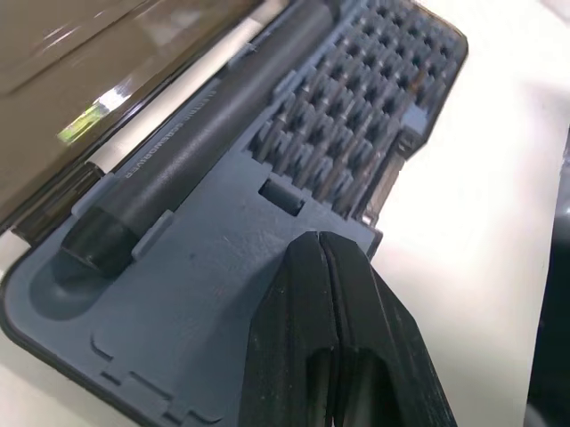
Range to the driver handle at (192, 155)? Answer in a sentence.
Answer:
The camera is 10.6 cm from the driver handle at (192, 155).
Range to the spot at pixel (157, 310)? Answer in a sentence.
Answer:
The camera is 8.9 cm from the spot at pixel (157, 310).
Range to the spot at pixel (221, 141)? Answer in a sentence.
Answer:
The camera is 11.3 cm from the spot at pixel (221, 141).
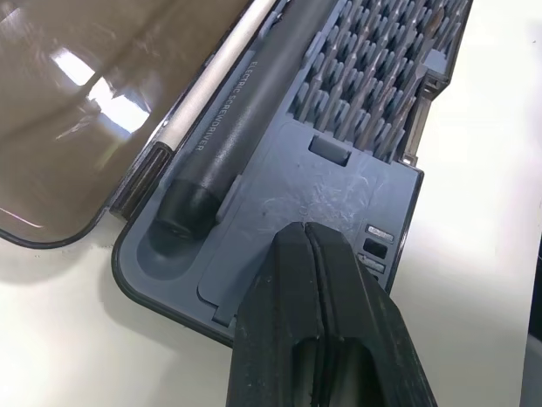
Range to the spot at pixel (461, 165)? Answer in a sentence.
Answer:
The camera is 14.0 cm from the spot at pixel (461, 165).
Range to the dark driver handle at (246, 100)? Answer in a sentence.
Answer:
The camera is 11.4 cm from the dark driver handle at (246, 100).
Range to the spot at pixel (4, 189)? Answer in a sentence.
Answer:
The camera is 10.1 cm from the spot at pixel (4, 189).
